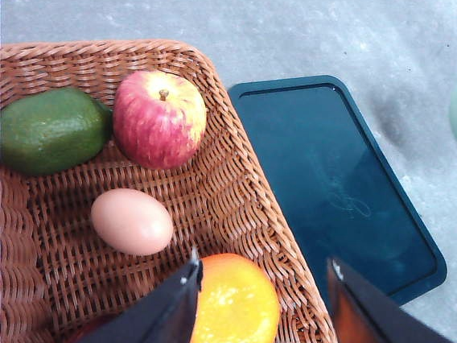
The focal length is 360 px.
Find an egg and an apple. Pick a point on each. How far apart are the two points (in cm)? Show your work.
Egg: pixel (131, 222), depth ≈ 25.1 cm
Apple: pixel (158, 118), depth ≈ 26.3 cm
Offset across the image ≈ 7.5 cm
Depth offset = 26.3 − 25.1 = 1.2 cm
Straight-line distance = √(offset across the image² + depth offset²) = √(7.5² + 1.2²) = 7.6 cm
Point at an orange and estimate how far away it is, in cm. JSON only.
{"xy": [232, 314], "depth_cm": 22.7}
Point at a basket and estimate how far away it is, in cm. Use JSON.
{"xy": [240, 190], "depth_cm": 29.7}
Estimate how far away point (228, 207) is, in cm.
30.4
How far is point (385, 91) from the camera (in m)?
0.501
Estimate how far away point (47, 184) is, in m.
0.281
